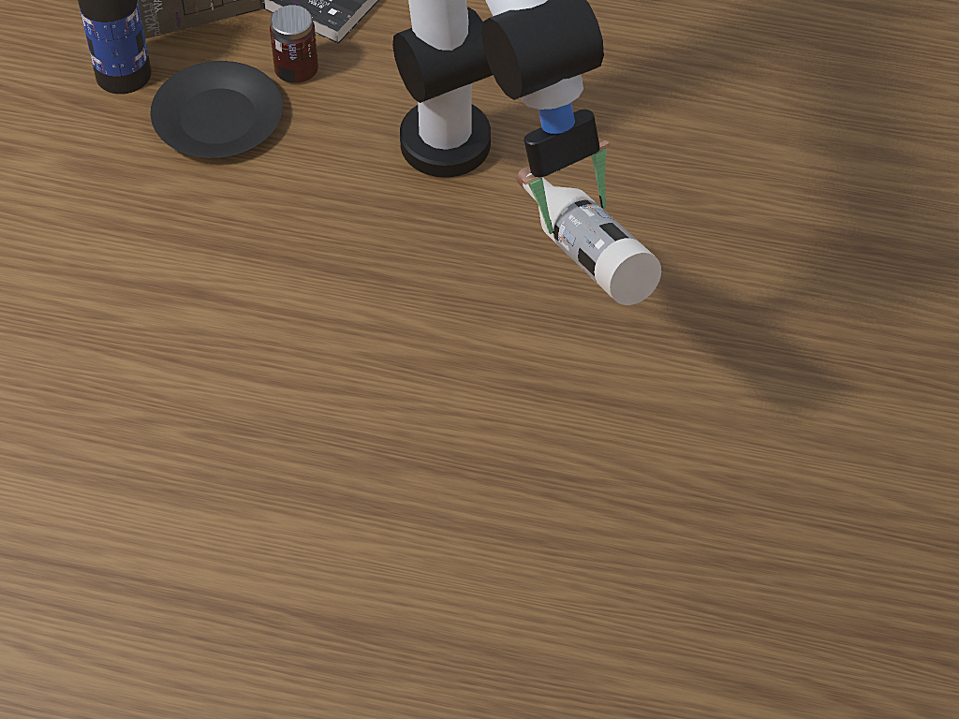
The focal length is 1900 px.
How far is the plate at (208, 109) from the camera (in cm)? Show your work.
True span ≈ 20.3 cm
Opposite edges: (151, 109), (282, 109)
Apparent span = 282 − 151 = 131 px
Distance = focal length × true span / apparent span = 1900 × 20.3 / 131 = 294.4 cm
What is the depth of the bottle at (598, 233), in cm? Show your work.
True span ≈ 7.4 cm
Opposite edges: (573, 260), (613, 218)
Apparent span = √((613 − 573)² + (260 − 218)²) = 58 px
Distance = focal length × true span / apparent span = 1900 × 7.4 / 58 = 242.4 cm
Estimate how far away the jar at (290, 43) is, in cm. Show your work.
True span ≈ 6.9 cm
Opposite edges: (271, 46), (316, 41)
Apparent span = √((316 − 271)² + (46 − 41)²) = 45 px
Distance = focal length × true span / apparent span = 1900 × 6.9 / 45 = 291.3 cm
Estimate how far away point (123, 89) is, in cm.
296.7
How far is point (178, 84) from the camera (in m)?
2.967
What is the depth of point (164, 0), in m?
2.996
